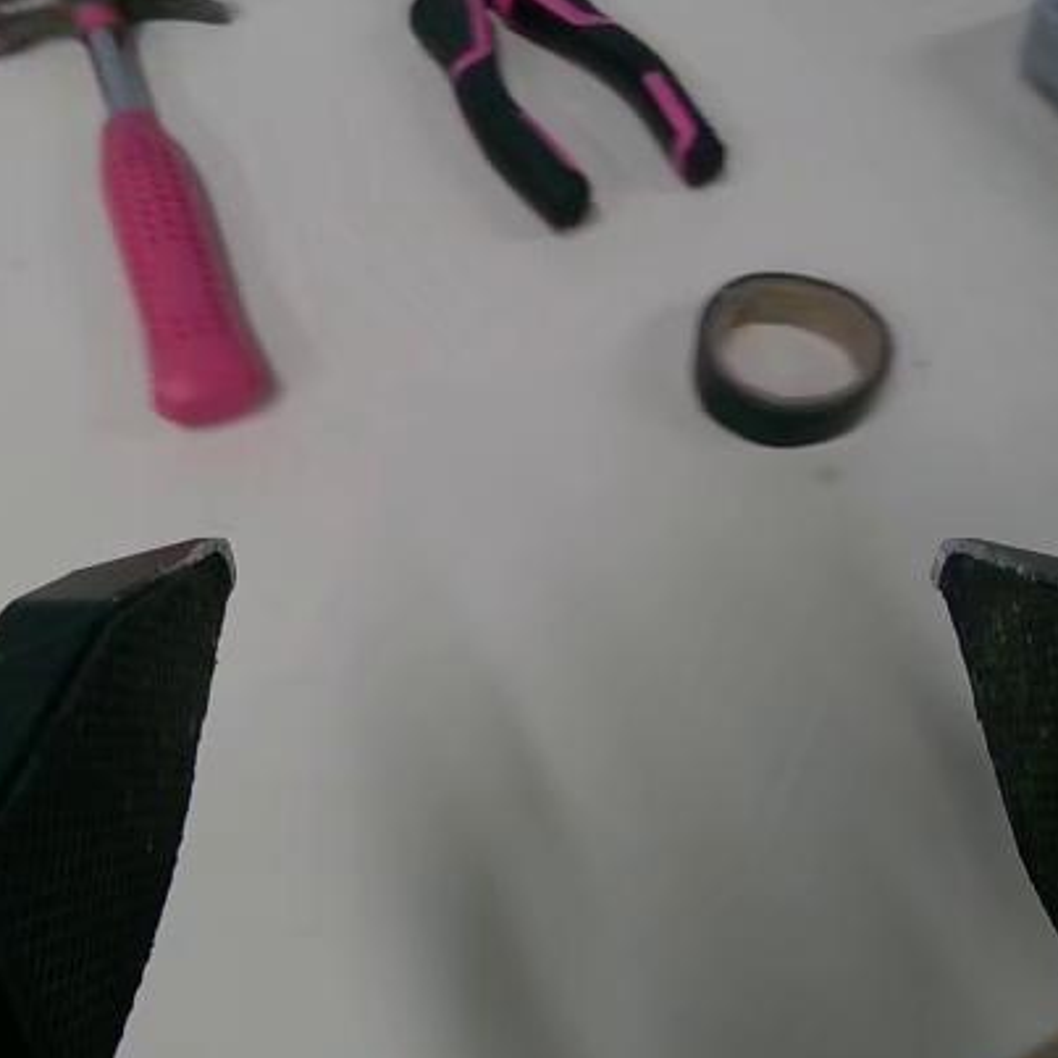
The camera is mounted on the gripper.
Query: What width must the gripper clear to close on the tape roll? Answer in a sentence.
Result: I'd put it at 40 mm.
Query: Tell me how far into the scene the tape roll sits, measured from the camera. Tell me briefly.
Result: 231 mm or so.
